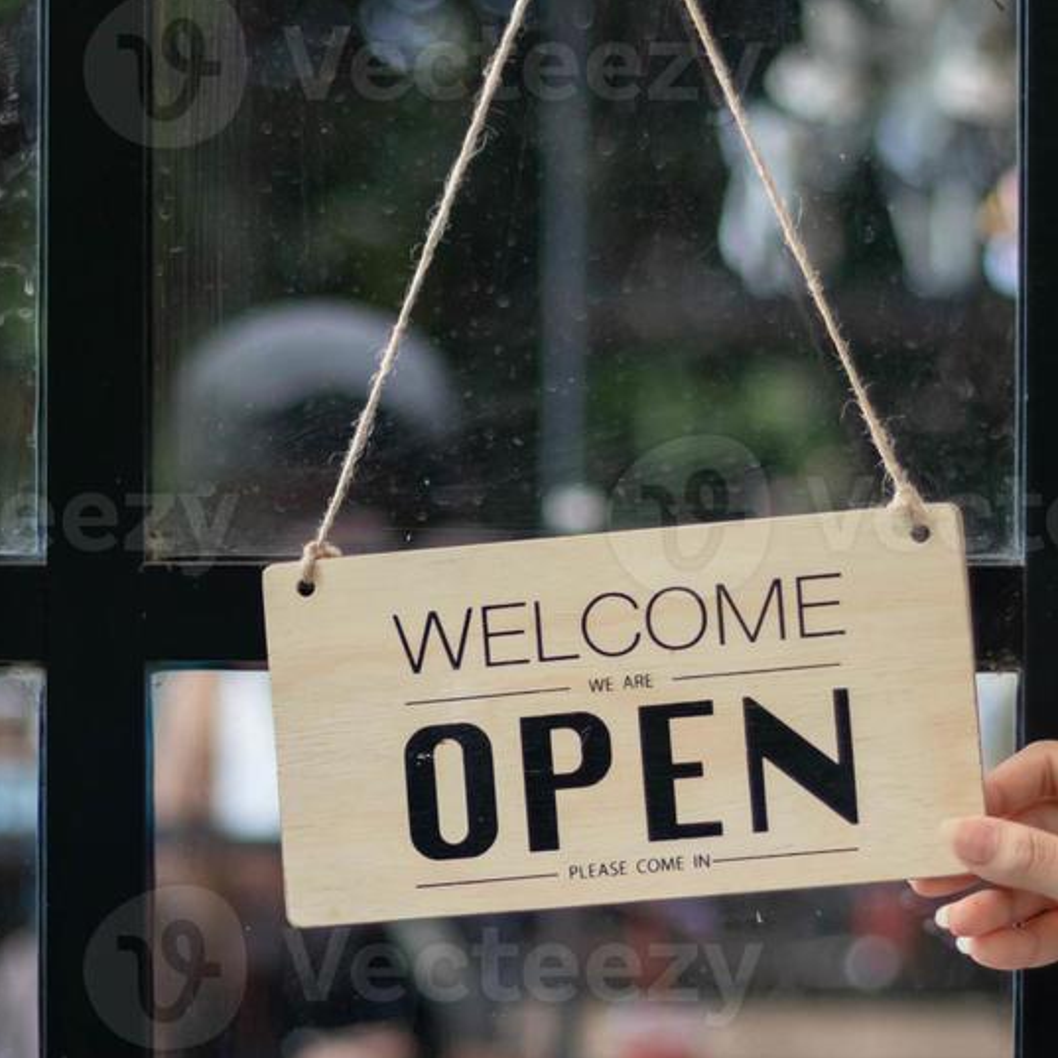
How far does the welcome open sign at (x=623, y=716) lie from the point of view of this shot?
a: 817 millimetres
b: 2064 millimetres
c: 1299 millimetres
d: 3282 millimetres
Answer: a
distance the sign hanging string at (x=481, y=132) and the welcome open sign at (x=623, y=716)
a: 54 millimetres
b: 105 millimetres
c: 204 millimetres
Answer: c
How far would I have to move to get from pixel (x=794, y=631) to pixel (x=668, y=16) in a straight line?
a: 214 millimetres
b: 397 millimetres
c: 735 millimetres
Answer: a
